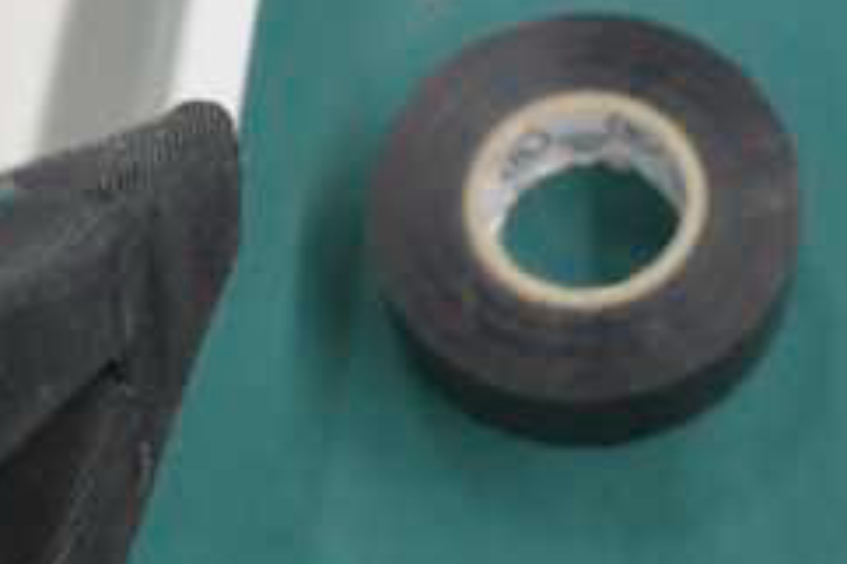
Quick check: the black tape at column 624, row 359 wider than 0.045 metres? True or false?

true

